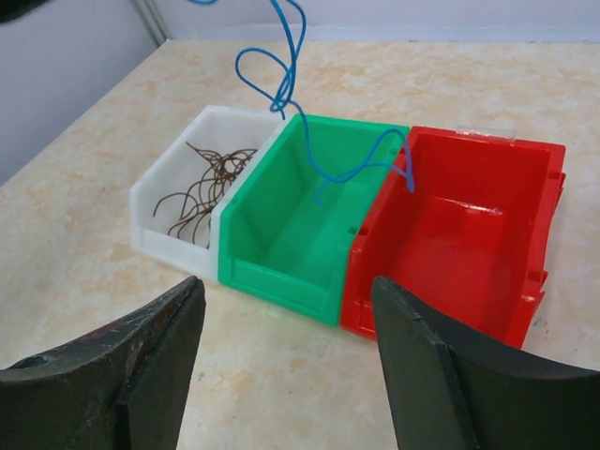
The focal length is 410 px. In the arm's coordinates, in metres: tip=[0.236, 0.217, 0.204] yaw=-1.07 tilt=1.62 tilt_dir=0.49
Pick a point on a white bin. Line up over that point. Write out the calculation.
White bin: pixel (226, 128)
Where the gripper would land: (362, 436)
Gap right in the picture ≈ -0.115 m
Gap up in the picture ≈ 0.317 m
Picture right, in the arm's axes = (cos(yaw), sin(yaw)) = (cos(-1.07), sin(-1.07)) = (0.480, -0.877)
Picture up, in the arm's axes = (-sin(yaw), cos(yaw)) = (0.877, 0.480)
Move = gap right × picture right + gap up × picture up = -0.115 × (0.480, -0.877) + 0.317 × (0.877, 0.480) = (0.223, 0.253) m
New position = tip + move = (0.236, 0.217) + (0.223, 0.253) = (0.459, 0.470) m
Distance to move = √(0.223² + 0.253²) = 0.337 m
Already lined up (within 0.02 m)? 0.337 ≥ 0.02, so no
